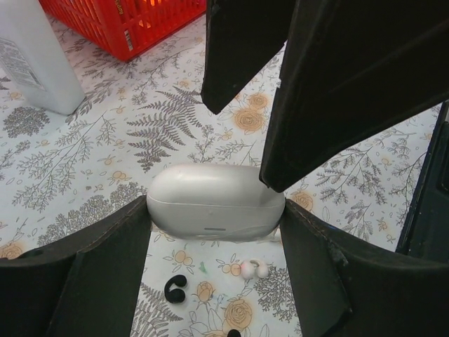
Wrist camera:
the white case est. width	36 mm.
est. length of the white case	65 mm.
camera-nearest of the white case and the white bottle	The white case.
